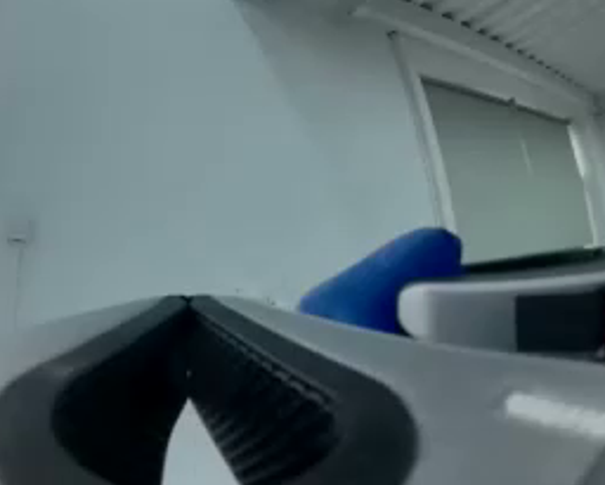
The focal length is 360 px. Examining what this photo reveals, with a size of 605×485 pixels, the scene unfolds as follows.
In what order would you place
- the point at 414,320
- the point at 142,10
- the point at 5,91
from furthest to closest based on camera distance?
the point at 142,10
the point at 5,91
the point at 414,320

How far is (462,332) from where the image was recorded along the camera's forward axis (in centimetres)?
14.7

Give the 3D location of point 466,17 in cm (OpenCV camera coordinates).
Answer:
(120.3, -137.6, 214.0)

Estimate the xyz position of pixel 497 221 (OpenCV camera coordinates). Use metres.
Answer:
(1.324, -0.082, 2.518)

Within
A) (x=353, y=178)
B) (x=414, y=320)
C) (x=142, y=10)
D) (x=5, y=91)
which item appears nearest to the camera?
(x=414, y=320)

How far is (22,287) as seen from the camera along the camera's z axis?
875 millimetres

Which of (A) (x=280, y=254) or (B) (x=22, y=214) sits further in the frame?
(A) (x=280, y=254)

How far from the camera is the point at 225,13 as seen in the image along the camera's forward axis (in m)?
1.31

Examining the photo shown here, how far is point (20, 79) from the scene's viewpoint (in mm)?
846

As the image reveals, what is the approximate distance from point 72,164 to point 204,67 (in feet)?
2.10

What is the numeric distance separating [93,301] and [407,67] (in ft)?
6.27

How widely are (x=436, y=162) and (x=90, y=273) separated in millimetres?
1668

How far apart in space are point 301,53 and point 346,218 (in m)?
0.76

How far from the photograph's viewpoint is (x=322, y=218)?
147.6cm

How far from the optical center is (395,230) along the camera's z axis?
1697 millimetres

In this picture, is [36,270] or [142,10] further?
[142,10]

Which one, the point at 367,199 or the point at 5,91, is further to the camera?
the point at 367,199

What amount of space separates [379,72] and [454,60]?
0.89 metres

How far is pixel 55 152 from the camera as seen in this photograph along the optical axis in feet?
3.04

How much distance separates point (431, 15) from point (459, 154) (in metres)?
0.90

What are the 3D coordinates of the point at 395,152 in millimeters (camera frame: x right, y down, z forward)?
(459, -409, 1759)

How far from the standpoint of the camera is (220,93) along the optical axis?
126.5 centimetres

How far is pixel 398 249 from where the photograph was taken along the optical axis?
0.18 metres
